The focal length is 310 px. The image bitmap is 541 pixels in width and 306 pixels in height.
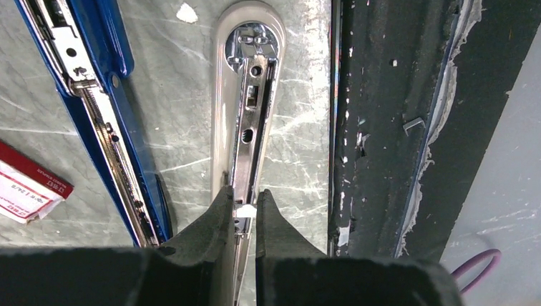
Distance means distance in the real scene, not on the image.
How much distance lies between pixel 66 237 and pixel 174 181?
0.097 m

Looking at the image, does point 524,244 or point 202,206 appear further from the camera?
point 524,244

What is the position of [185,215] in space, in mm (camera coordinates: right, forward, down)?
(-65, 233, 48)

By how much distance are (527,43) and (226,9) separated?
18.1cm

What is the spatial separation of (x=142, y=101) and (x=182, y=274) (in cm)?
14.6

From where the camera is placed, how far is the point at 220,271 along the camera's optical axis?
0.280ft

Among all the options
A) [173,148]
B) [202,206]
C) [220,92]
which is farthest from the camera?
[202,206]

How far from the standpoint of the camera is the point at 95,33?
0.132 metres

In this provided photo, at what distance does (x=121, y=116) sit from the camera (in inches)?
5.82

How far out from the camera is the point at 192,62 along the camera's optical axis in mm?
164

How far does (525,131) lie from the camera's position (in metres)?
0.240

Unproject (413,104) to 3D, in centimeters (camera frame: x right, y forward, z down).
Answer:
(9.5, 20.6, -3.2)

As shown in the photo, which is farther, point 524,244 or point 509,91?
point 524,244

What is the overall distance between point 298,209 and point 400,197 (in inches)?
3.45

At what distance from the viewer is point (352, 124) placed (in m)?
0.208

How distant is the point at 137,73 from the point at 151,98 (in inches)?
0.60

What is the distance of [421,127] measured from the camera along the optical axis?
0.716 feet

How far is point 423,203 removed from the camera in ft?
0.890

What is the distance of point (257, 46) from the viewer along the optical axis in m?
0.144

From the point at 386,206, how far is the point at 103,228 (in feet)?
0.753

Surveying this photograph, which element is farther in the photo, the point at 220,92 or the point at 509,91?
the point at 509,91

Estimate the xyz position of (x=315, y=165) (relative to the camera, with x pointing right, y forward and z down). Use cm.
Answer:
(3.3, 22.7, 0.9)

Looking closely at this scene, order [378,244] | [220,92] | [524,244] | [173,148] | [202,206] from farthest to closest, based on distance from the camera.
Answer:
[524,244] → [378,244] → [202,206] → [173,148] → [220,92]
